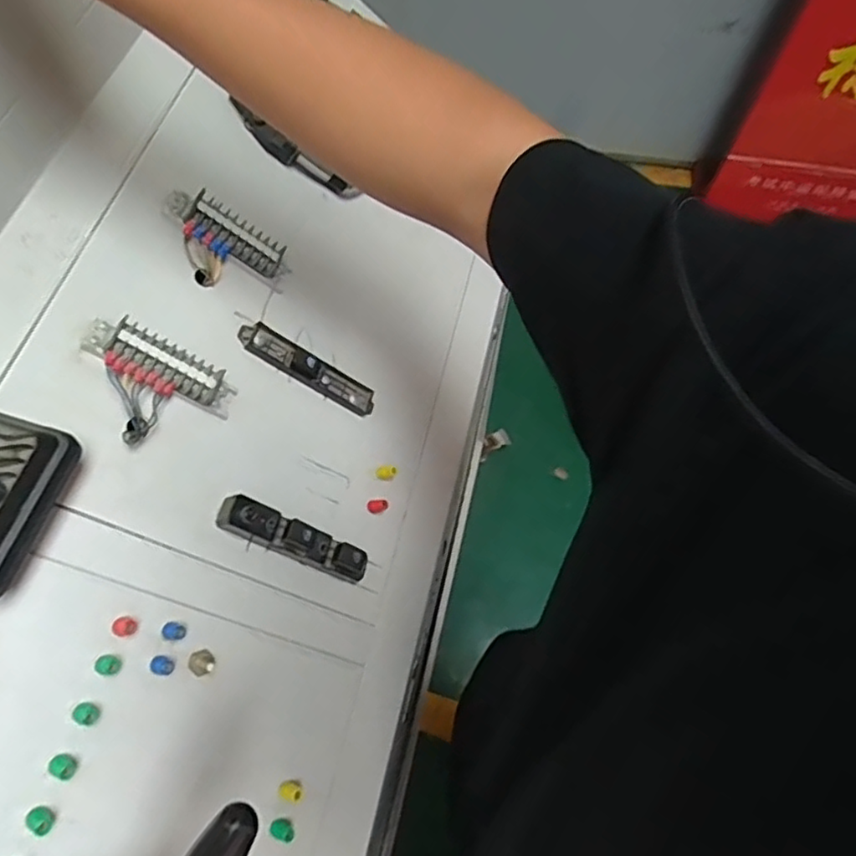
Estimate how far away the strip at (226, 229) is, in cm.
55.6
